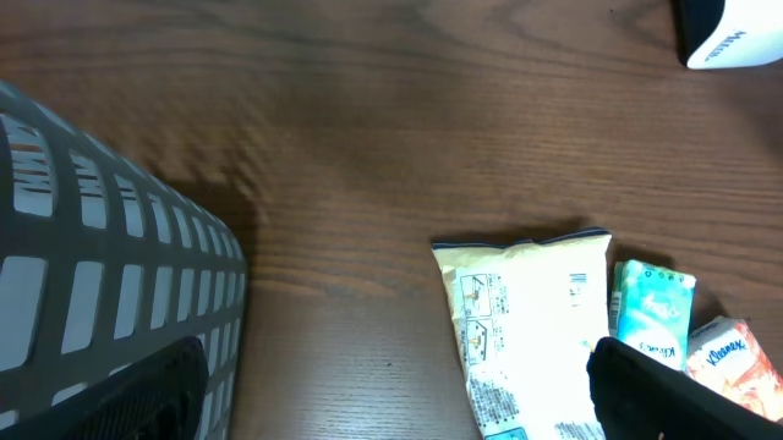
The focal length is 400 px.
A person stands in front of the camera, facing it. Which of their hands, left or right, is farther from the small orange-and-white snack packet near (729, 366)? Format: JSON

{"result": "right"}

If this photo were printed on thin paper and viewed from the front, which side would the small orange-and-white snack packet near (729, 366) be on, right or left? Format: JSON

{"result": "right"}

